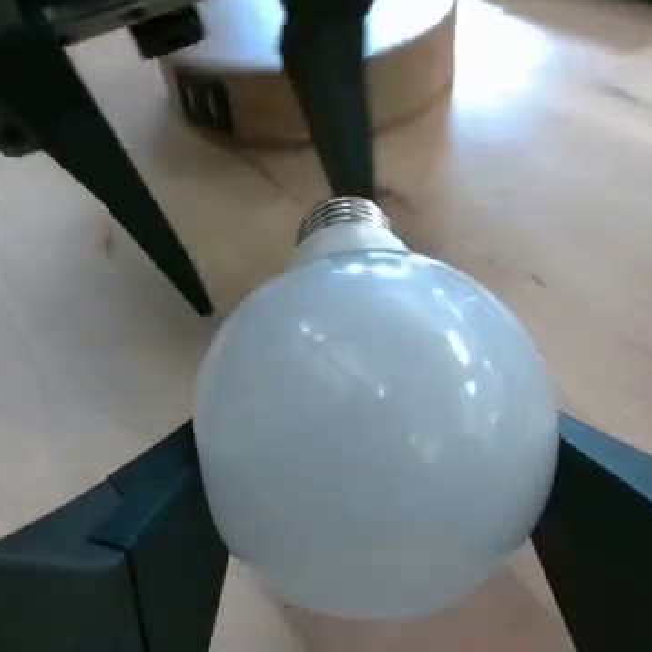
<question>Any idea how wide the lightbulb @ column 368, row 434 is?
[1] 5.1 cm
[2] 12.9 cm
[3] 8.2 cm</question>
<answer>[1] 5.1 cm</answer>
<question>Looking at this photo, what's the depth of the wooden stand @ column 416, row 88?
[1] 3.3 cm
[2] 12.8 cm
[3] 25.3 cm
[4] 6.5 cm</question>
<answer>[3] 25.3 cm</answer>
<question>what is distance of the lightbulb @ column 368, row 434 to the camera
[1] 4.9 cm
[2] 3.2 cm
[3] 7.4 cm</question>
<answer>[3] 7.4 cm</answer>
